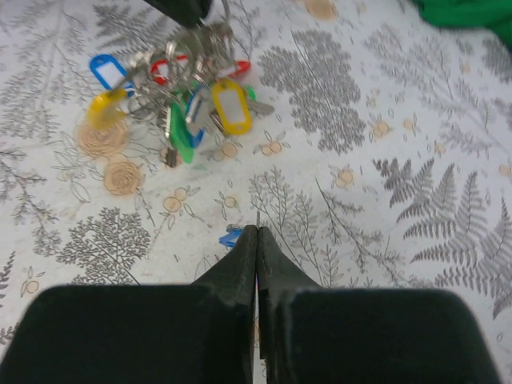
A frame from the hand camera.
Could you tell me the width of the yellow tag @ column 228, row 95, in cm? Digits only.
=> 2
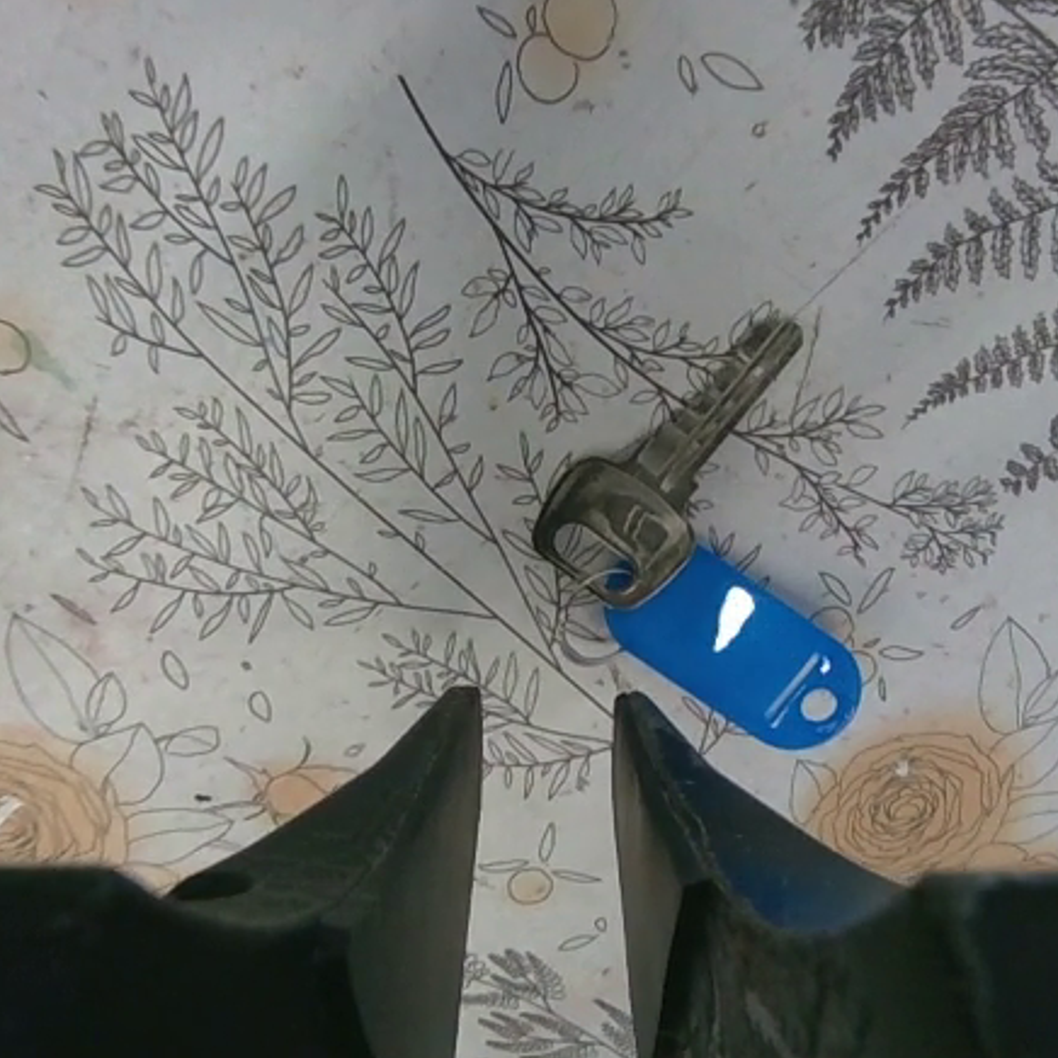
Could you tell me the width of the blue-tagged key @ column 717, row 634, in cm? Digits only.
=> 2
